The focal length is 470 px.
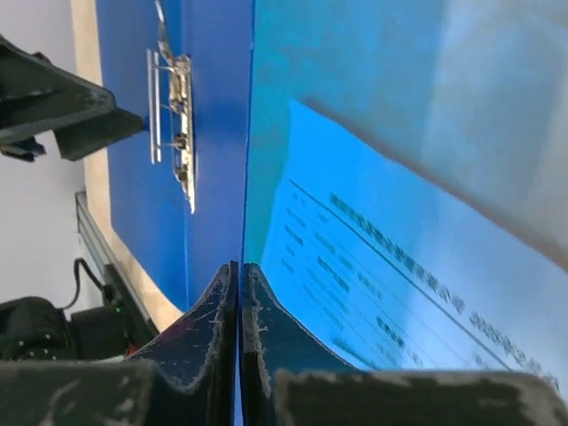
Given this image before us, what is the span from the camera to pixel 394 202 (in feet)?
0.58

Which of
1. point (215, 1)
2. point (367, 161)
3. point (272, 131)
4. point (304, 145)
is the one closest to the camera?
point (367, 161)

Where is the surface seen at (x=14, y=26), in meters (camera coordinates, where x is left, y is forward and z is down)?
(0.368, 0.614, -0.255)

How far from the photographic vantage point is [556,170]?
5.07 inches

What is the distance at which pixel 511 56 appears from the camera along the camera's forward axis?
13.3 centimetres

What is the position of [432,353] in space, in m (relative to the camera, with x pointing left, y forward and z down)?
(-0.053, 0.175, 0.051)

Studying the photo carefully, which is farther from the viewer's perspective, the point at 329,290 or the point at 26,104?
the point at 26,104

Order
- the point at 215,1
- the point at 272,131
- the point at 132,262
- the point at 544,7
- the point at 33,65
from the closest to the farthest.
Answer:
the point at 544,7
the point at 272,131
the point at 215,1
the point at 33,65
the point at 132,262

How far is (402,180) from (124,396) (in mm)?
153

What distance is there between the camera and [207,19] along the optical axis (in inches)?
11.01

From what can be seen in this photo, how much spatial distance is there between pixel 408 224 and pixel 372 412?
0.15m

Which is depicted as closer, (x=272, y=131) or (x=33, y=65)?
(x=272, y=131)

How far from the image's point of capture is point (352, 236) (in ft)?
0.66

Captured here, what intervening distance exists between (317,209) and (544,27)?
0.12 metres

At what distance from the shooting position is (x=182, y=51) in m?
0.32

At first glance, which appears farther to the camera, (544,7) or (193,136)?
(193,136)

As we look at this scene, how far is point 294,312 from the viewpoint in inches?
9.79

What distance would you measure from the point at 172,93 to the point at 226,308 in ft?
0.82

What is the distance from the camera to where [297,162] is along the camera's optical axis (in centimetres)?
22.5

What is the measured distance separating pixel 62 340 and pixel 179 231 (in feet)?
0.72

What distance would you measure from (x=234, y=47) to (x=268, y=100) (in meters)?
0.04

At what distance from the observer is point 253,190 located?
26.4 centimetres

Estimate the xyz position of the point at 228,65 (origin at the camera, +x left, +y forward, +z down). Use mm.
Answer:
(32, 267, -84)
